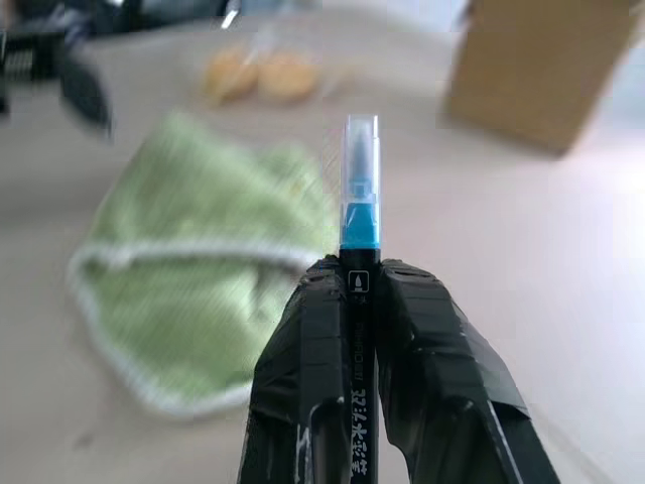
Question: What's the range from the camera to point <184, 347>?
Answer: ~0.224 meters

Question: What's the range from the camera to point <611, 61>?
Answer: ~0.320 meters

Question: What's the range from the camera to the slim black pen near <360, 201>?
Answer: ~0.101 meters

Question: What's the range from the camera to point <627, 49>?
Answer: ~0.319 meters

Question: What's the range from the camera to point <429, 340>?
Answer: ~0.062 meters

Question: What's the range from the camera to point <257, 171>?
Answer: ~0.305 meters

